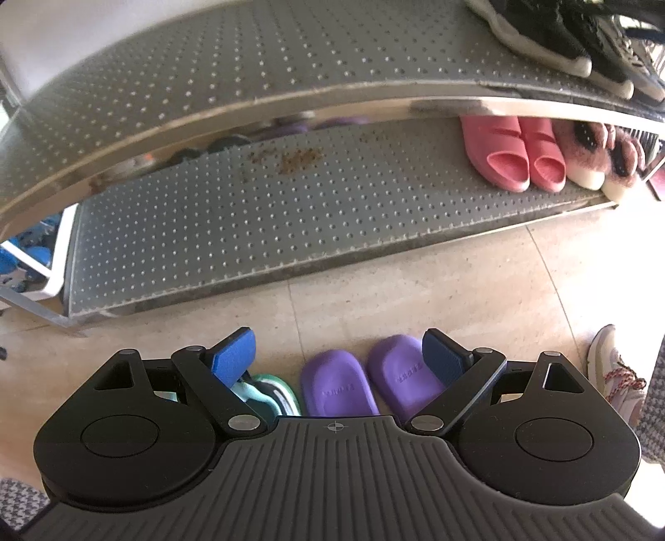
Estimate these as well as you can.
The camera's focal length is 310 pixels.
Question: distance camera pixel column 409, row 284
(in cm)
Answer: approx. 48.0 cm

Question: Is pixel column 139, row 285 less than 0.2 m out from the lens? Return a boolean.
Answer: false

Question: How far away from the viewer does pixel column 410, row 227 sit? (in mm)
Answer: approx. 460 mm

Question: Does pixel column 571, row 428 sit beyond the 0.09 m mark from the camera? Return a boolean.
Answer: false

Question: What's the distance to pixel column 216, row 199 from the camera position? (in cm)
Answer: approx. 47.6 cm

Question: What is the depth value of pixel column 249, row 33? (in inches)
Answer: approx. 9.5 in

